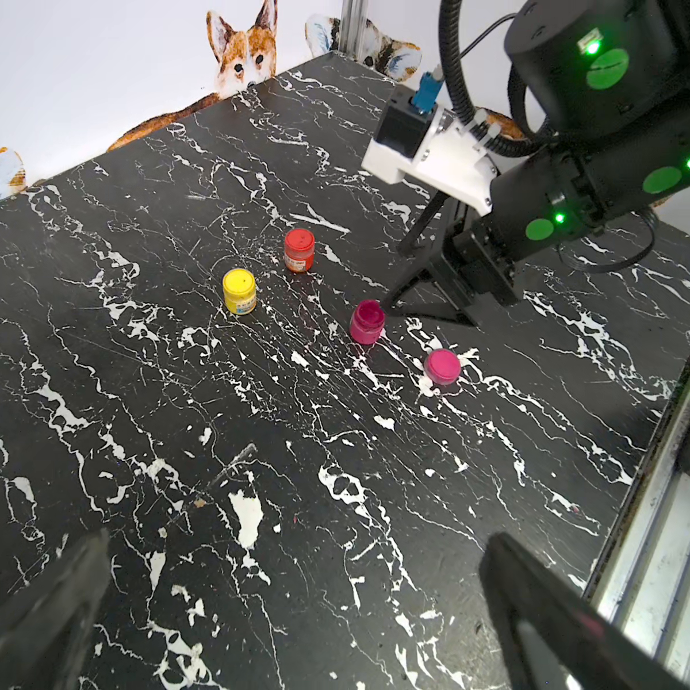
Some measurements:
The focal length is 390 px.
(1) In this photo, which way should my eyes move to go from the pink paint jar at (x=443, y=363) to the small yellow jar at (x=239, y=283), right or left? Format: JSON
Solution: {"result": "left"}
(2) With pixel x growing to the right, is the gripper's x-coordinate larger or smaller than the magenta paint jar at (x=365, y=326)'s in the camera image? Format: JSON
Solution: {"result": "smaller"}
(3) Quick one: tapping the small yellow jar at (x=239, y=283) to move it nearer the pink paint jar at (x=443, y=363). left or right side, as seen in the image? Format: JSON
Solution: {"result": "left"}
(4) If a horizontal line sweeps up the photo from its bottom edge, which would it touch first, the lid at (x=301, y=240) or the pink paint jar at (x=443, y=363)? Format: JSON
Solution: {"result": "the pink paint jar"}
